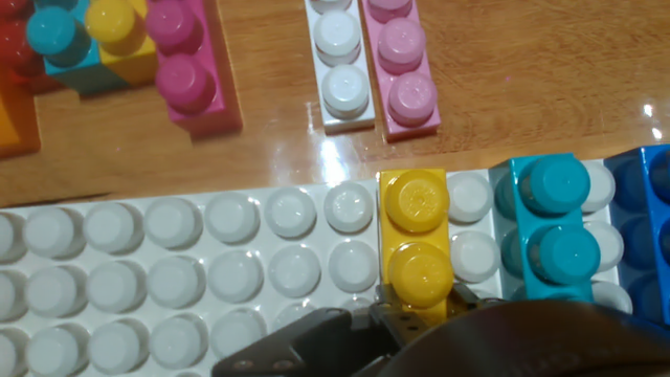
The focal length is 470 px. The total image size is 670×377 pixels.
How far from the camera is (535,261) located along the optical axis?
22.5cm

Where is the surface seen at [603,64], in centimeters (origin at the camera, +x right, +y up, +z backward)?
(16.3, 7.8, -29.6)

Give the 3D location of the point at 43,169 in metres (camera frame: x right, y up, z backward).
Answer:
(-0.184, 0.013, -0.292)

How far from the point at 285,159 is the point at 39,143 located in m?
0.152

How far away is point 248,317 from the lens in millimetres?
250

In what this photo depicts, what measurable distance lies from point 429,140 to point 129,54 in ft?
0.587

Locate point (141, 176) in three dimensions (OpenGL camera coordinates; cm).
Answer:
(-12.3, 0.9, -29.1)

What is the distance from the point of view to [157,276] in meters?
0.247

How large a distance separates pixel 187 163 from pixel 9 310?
12.0 centimetres

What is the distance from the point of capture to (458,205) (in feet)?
0.835

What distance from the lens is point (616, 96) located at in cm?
29.3

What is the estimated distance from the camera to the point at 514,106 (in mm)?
293

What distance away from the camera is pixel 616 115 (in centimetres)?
29.2

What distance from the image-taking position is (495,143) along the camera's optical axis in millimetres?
290

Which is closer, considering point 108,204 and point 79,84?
point 108,204

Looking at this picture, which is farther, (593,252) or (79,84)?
(79,84)

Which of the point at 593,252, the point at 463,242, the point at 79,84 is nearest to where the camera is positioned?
the point at 593,252

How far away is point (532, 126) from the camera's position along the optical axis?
291mm

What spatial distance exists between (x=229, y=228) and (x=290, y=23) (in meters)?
0.139

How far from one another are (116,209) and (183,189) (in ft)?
0.152

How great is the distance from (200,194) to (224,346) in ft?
0.274

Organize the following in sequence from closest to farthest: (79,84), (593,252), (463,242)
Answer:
(593,252)
(463,242)
(79,84)
